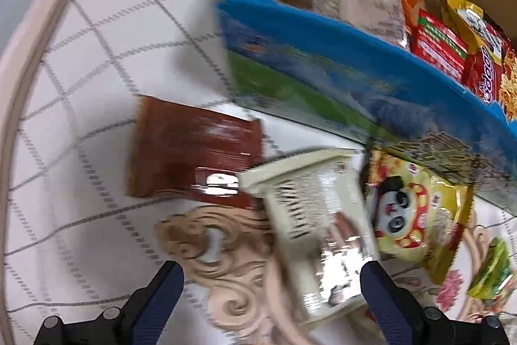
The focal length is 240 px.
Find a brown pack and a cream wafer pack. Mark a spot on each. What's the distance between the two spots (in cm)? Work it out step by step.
Brown pack: pixel (194, 159), depth ≈ 14.0 cm
Cream wafer pack: pixel (316, 230), depth ≈ 14.7 cm
Offset in the image plane ≈ 8.5 cm
Depth offset = 14.7 − 14.0 = 0.7 cm
Distance = √(offset in the image plane² + depth offset²) = √(8.5² + 0.7²) = 8.5 cm
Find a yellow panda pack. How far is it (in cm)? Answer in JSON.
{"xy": [415, 215], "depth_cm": 15.3}
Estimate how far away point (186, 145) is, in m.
0.138
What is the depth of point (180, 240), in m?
0.137
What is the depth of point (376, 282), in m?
0.089
